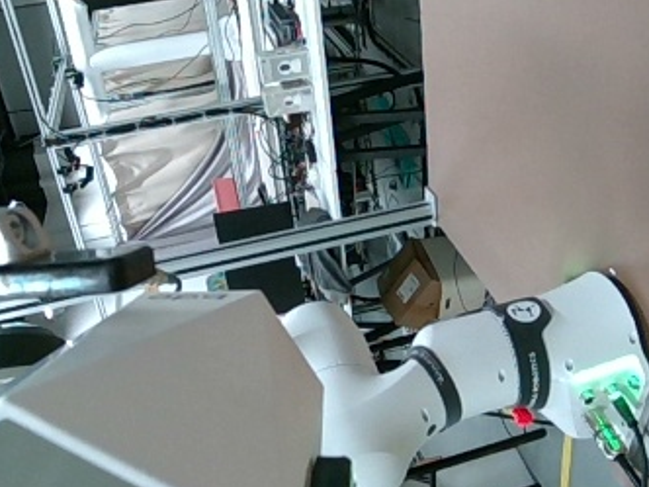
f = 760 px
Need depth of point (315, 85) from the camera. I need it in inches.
99.6 inches
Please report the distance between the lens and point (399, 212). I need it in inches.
64.8 inches
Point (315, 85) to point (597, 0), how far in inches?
71.3 inches
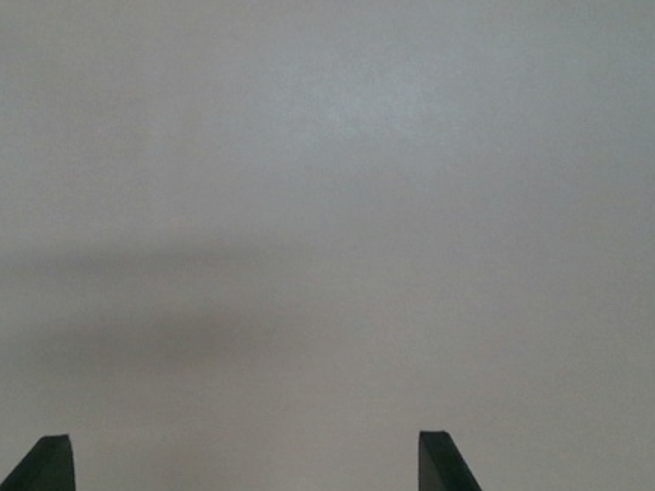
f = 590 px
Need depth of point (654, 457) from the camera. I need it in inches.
27.7 inches
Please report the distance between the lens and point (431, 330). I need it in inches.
26.0 inches
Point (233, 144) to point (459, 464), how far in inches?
20.5 inches
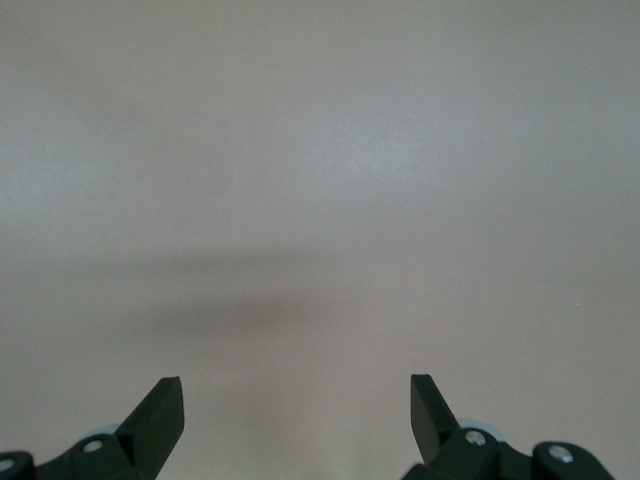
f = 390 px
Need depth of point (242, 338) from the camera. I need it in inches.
25.5 inches
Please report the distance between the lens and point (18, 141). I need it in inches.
23.8 inches
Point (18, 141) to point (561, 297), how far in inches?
36.1 inches
